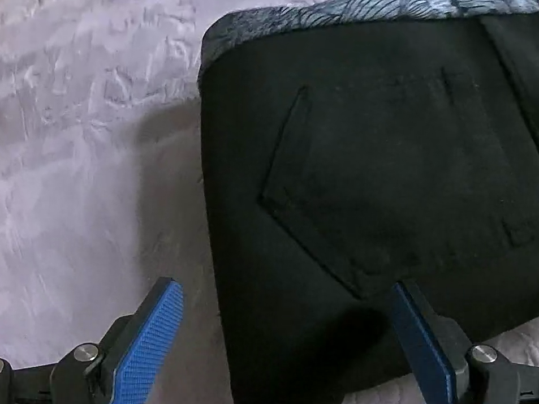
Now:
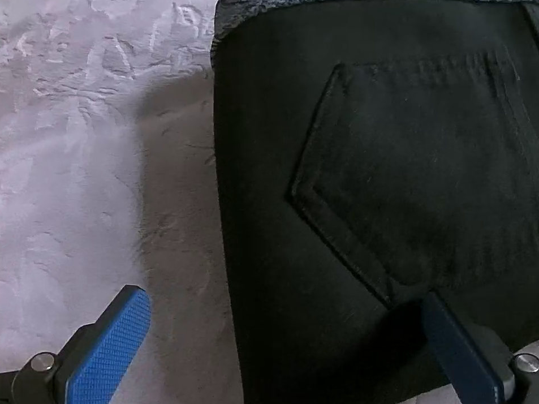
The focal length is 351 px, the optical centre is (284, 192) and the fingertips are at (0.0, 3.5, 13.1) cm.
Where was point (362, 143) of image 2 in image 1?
[325, 153]
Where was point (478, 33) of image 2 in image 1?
[435, 48]
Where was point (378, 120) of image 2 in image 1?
[340, 132]
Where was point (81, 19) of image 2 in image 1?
[83, 53]
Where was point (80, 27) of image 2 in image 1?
[82, 60]
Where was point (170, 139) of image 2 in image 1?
[166, 162]
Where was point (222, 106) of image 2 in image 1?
[206, 130]
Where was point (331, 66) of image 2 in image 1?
[296, 88]
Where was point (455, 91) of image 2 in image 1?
[413, 102]
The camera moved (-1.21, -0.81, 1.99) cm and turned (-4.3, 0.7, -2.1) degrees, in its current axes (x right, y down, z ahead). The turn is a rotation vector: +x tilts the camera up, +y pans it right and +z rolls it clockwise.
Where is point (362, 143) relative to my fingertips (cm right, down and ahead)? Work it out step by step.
Same point in image 1: (325, 153)
Lens distortion: small
Corrected for the turn = (325, 153) rotated by (4.3, -0.7, 2.1) degrees = (323, 128)
Shift in x = 323 − 362 = -39 px
Pixels from centre = 323 − 284 = 39 px
Depth = (focal length × move right − pixels from centre × move ahead) ÷ shift = (351 × (-1.21) − 39 × 1.99) ÷ (-39) = (-424.71 − 77.61) ÷ (-39) = -502.32 ÷ (-39) = 12.9 cm
Right of the camera = (x − centre x) × depth ÷ focal length = (362 − 284) × 12.9 ÷ 351 = 2.9 cm
Down from the camera = (y − centre y) × depth ÷ focal length = (143 − 192) × 12.9 ÷ 351 = -1.8 cm
From the fingertips = (right, down, depth) − fingertips = (2.9, -1.8, 12.9) − (0.0, 3.5, 13.1) = (2.9, -5.3, -0.2) cm
If I closed now, would that point be between the fingertips? no
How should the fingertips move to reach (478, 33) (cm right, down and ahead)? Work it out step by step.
Same point in image 1: (435, 48)
Lens distortion: too large to triangulate
Estimated depth ≈ 14.8 cm
Right of the camera ≈ 10.0 cm
Down from the camera ≈ -8.2 cm
From the fingertips = (right, down, depth) − fingertips = (10.0, -8.2, 14.8) − (0.0, 3.5, 13.1) = (10.0, -11.7, 1.7) cm
If I closed now, would that point be between the fingertips? no
